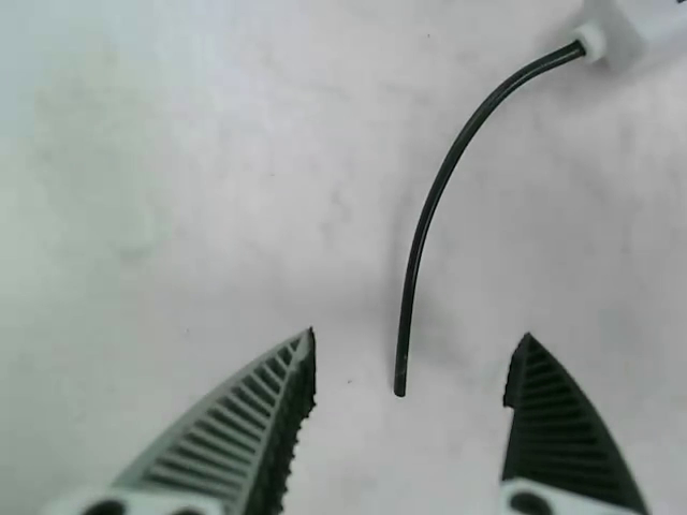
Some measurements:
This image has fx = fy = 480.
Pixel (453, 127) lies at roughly 160 millimeters from the camera.
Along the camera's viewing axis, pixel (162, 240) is 173 millimeters out.
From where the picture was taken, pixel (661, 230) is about 152 millimeters away.
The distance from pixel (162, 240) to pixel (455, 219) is 102 millimeters.
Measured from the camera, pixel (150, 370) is 171 millimeters away.
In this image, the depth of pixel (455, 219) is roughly 159 millimeters.
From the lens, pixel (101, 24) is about 177 millimeters away.
